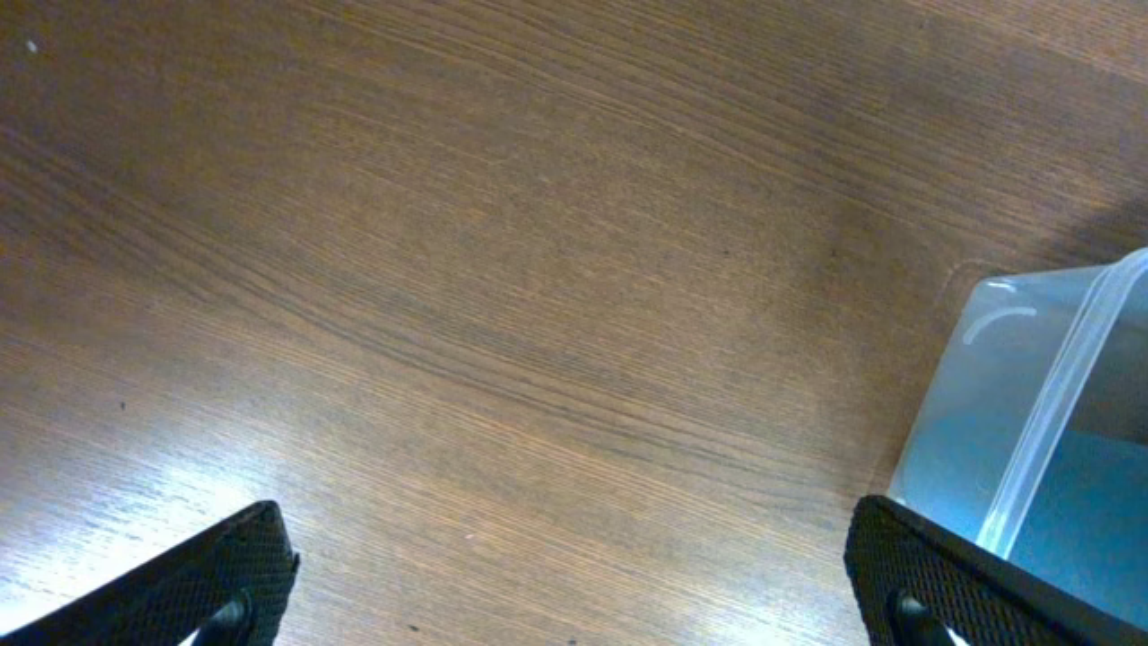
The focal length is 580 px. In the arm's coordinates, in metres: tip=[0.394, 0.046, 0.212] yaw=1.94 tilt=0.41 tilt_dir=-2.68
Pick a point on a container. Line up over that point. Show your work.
Container: at (1023, 469)
Spot straight below the gripper: (589, 368)
Error right in the picture ≈ 0.153 m
Error up in the picture ≈ -0.021 m
Picture right, in the arm's axes = (cos(yaw), sin(yaw)) = (cos(1.94), sin(1.94)) = (-0.361, 0.933)
Picture up, in the arm's axes = (-sin(yaw), cos(yaw)) = (-0.933, -0.361)
Move = error right × picture right + error up × picture up = 0.153 × (-0.361, 0.933) + (-0.021) × (-0.933, -0.361) = (-0.036, 0.150) m
Target = tip + move = (0.394, 0.046) + (-0.036, 0.150) = (0.358, 0.196) m
Distance to move = √((-0.036)² + 0.150²) = 0.154 m
Lined up before the move (within 0.02 m)? 0.154 ≥ 0.02, so no
